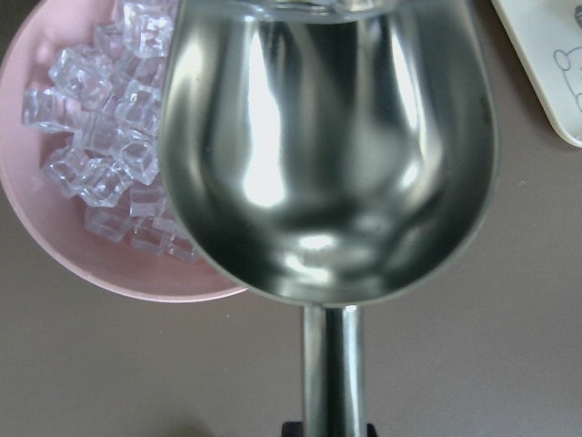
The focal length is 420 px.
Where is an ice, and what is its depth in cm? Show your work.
Pixel: (104, 179)
Opposite edges: (86, 203), (117, 163)
Apparent span = sqrt((117 - 86)^2 + (203 - 163)^2) = 51 px
Actual span ≈ 3.3 cm
Depth = focal length * actual span / apparent span = 420 * 3.3 / 51 = 27.2 cm
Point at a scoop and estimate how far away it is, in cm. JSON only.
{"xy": [328, 137], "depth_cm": 16.1}
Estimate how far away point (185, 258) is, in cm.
28.3
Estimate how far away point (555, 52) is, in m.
0.38
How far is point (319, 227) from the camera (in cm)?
15.7
